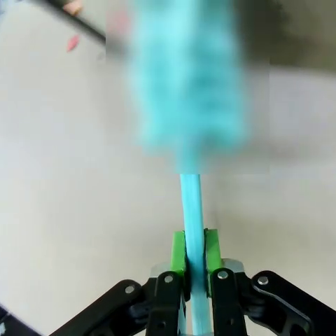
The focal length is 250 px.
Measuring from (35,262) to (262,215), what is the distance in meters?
0.32

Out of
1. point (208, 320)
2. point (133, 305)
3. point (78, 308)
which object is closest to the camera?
point (133, 305)

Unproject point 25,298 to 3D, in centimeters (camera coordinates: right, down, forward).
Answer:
(-24.4, 22.0, 34.4)

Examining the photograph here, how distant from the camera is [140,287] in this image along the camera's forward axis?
0.10 meters

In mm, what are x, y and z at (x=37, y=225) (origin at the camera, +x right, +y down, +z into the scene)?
(-184, 80, 319)

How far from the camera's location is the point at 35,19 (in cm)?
33.5

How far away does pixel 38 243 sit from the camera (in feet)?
1.05

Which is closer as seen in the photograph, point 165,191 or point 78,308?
point 165,191

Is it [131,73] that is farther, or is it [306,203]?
[131,73]

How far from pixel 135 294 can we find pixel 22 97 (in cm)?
35.6

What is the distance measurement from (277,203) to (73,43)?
0.31 meters

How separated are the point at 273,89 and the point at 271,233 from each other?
0.13m

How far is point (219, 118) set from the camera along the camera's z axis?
0.11m

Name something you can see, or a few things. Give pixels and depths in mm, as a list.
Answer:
- beige table (42, 210): 314 mm
- duster (191, 200): 123 mm

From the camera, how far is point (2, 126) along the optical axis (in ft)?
1.16

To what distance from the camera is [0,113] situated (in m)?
0.36

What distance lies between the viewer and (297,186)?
0.664 ft

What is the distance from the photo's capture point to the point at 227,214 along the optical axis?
0.741 feet
